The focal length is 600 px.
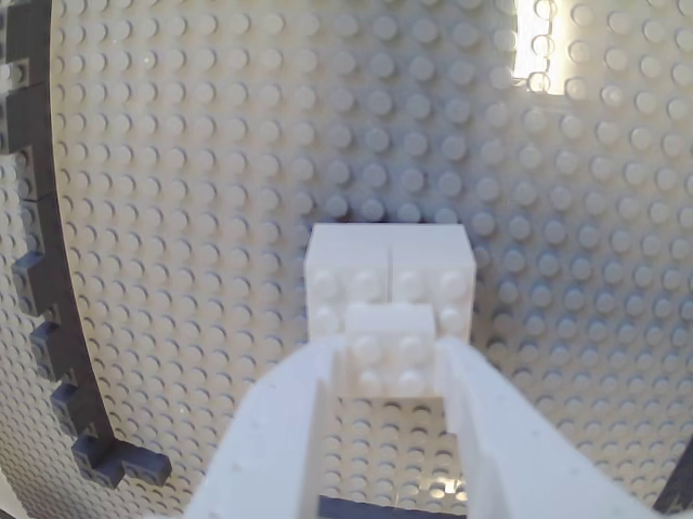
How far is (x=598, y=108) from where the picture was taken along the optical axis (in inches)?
4.54

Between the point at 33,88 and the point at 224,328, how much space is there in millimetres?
88

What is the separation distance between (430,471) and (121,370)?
10.4 centimetres

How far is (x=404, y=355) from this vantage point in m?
0.111

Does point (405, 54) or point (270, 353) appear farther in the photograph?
point (270, 353)

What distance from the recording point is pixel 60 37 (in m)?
0.128

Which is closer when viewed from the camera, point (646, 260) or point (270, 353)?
point (646, 260)

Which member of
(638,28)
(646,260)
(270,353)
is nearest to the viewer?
(638,28)

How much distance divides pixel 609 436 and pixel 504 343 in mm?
47

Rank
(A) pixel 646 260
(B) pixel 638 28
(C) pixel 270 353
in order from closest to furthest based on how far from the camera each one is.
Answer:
(B) pixel 638 28 → (A) pixel 646 260 → (C) pixel 270 353

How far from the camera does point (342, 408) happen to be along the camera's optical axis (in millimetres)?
160

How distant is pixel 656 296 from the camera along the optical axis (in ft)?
0.425

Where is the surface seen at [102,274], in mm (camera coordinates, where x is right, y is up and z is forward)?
(-82, -11, 158)

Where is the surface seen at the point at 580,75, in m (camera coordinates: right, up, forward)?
(0.042, 0.034, 0.113)

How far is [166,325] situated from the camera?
0.519ft

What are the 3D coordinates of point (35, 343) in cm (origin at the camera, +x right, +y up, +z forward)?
(-10.6, -3.3, 14.9)

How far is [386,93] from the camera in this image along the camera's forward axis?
0.122 m

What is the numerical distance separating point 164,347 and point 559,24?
0.449 ft

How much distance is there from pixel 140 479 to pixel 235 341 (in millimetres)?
83

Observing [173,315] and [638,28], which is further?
[173,315]

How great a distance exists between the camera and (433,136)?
0.409ft

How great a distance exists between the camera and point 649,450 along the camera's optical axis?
148 millimetres

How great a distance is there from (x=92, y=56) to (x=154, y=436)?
128mm
